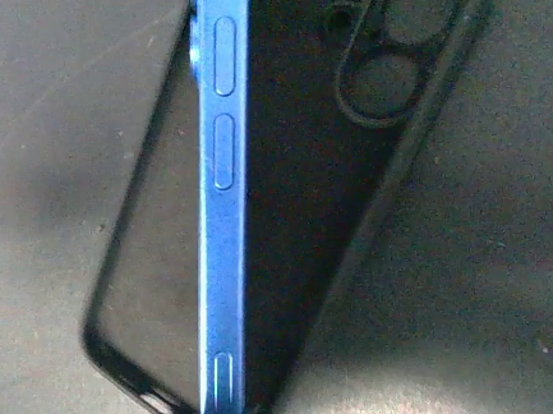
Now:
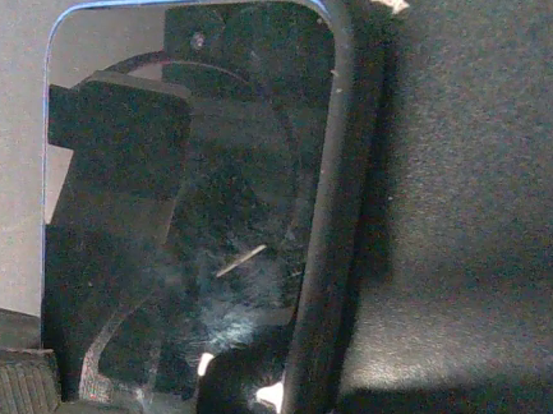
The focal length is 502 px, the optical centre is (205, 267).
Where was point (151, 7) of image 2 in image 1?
out of view
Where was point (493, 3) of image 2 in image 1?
out of view
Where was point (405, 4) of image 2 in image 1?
out of view
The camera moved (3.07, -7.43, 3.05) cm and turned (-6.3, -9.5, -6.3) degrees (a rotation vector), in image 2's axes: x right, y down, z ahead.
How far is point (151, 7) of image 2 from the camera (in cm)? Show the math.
Same point in image 1: out of view, so can't triangulate
Estimated depth ≈ 9.6 cm
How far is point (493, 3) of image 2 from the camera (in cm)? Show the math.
Same point in image 1: out of view, so can't triangulate
Estimated depth ≈ 7.0 cm
